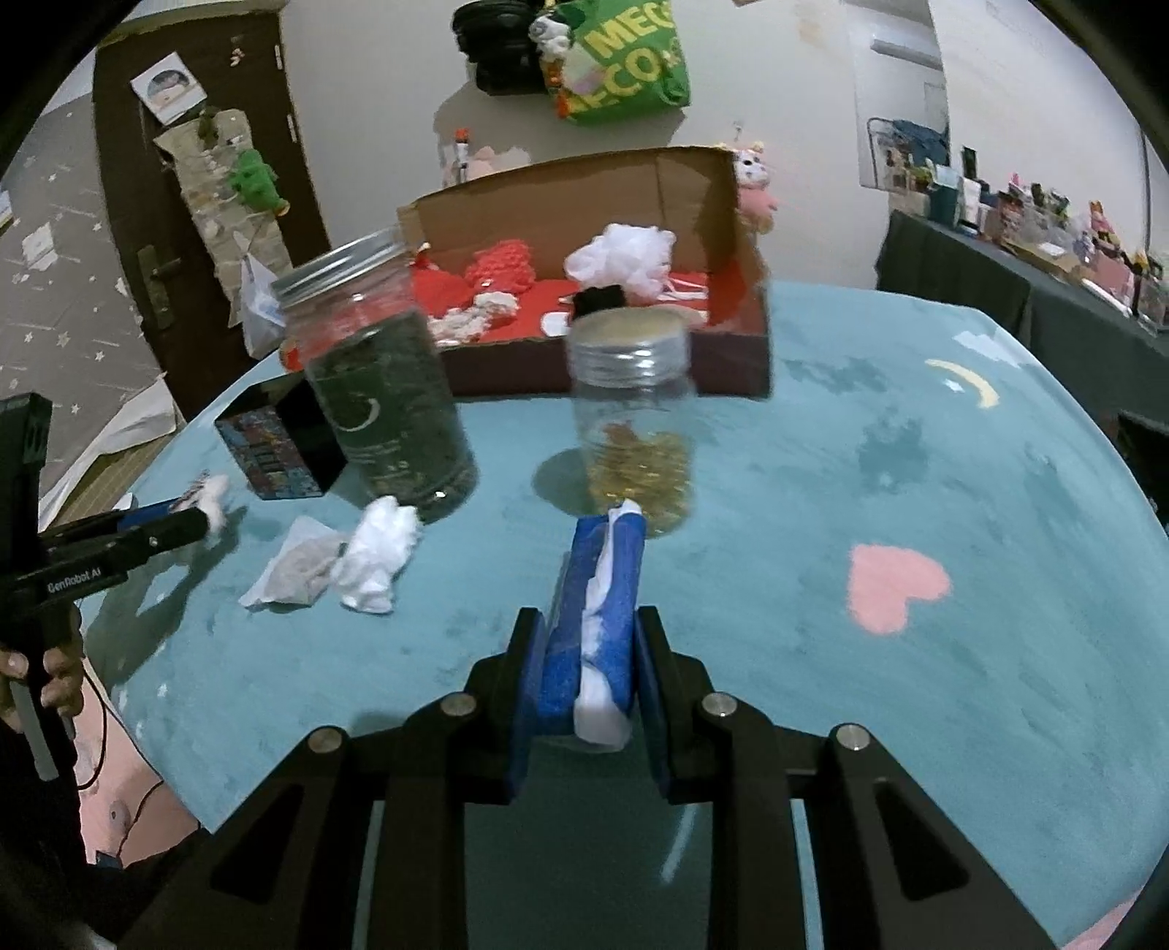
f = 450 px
Could you tell me the width of the blue-and-white tissue pack seen at x=586, y=694? Reply in plain English. Somewhere near 2.2 centimetres.
Range to the metal lid seen at x=326, y=272? Reply in plain English. Roughly 11.9 centimetres from the viewpoint.
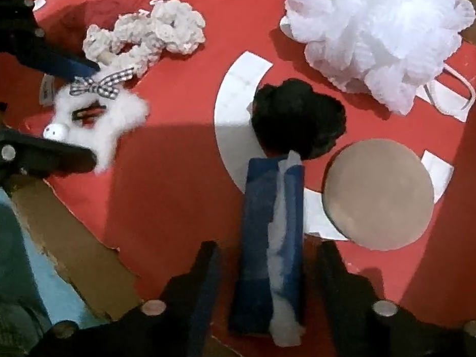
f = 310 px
Could you tell me the width of the black pompom seen at x=293, y=117? Reply in plain English. Somewhere near 4.2 centimetres.
Range to the black pompom seen at x=293, y=117? Reply in plain English. Roughly 12.7 centimetres from the viewpoint.
